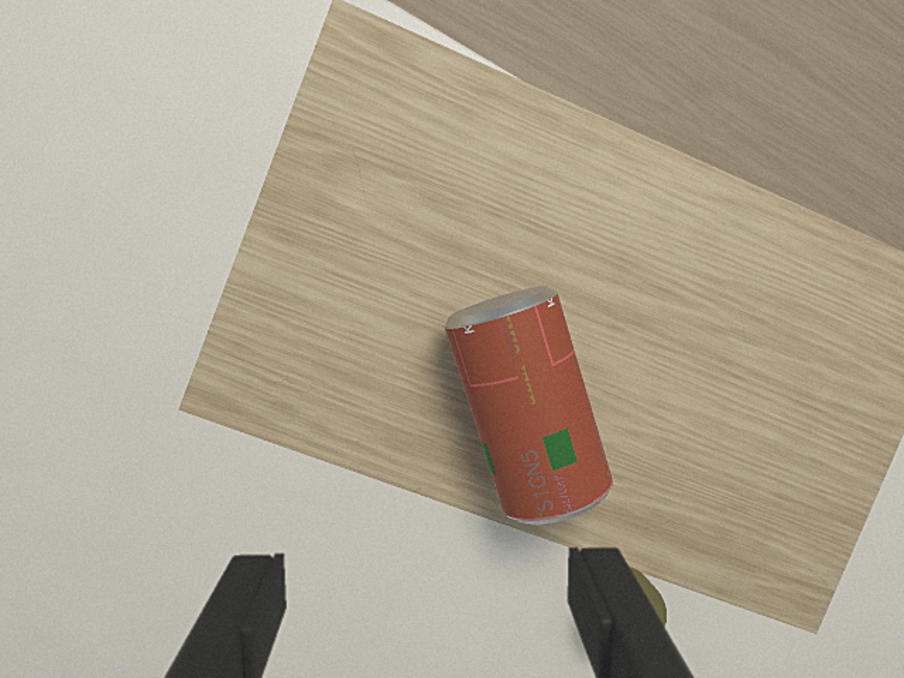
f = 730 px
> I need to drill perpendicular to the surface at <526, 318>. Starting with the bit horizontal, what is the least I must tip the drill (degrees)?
78°.
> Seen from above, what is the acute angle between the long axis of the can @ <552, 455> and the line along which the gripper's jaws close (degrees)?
73°.
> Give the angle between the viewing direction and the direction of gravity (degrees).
9°.
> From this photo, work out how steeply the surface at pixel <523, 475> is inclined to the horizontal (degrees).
35°.
